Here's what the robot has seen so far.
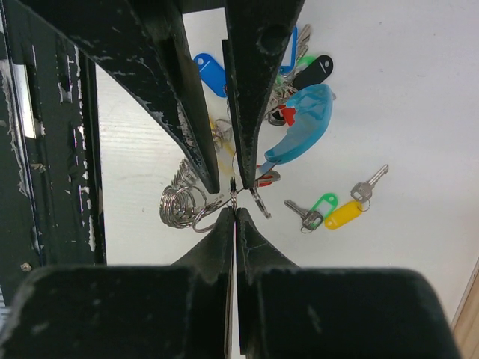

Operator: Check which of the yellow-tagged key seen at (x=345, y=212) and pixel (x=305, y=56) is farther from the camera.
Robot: the yellow-tagged key seen at (x=345, y=212)
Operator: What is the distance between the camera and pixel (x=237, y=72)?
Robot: ~81 millimeters
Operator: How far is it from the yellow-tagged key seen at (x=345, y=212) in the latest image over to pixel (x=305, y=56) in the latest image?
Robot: ~181 millimeters
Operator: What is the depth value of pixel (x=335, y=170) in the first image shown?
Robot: ~328 millimeters
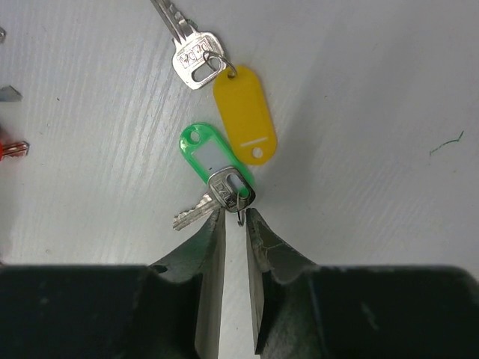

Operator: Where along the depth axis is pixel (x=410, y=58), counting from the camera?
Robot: ~128 millimeters
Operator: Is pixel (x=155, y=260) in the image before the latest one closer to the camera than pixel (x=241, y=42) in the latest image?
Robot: no
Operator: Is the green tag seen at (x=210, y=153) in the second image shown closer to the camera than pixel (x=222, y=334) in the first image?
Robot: no
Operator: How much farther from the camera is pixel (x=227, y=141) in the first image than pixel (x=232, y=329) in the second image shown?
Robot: 112 millimeters
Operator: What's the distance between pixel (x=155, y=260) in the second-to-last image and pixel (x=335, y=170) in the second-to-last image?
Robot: ~238 millimeters
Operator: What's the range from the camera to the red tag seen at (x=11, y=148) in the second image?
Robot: ~158 millimeters
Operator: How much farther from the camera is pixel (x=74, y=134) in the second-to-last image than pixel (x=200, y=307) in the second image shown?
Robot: 241 millimeters
